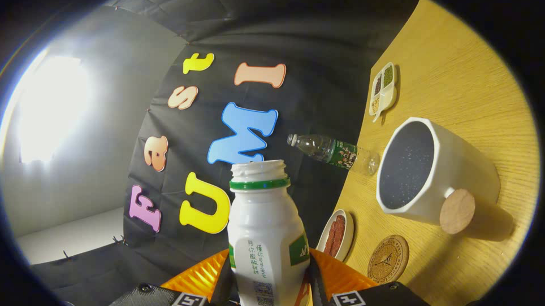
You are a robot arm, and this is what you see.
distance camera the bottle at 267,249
Approximately 8.7 cm.
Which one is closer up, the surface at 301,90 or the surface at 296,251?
Should be the surface at 296,251.
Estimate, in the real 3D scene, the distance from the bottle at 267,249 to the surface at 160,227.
Around 108.1 cm.
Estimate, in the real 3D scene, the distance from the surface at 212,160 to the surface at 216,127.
Estimated: 18.1 cm.
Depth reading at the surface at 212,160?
82.8 cm, roughly.
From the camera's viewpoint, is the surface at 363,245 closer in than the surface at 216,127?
Yes.
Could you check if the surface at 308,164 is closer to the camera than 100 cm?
Yes.
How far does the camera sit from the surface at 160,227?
That's 84.5 cm.
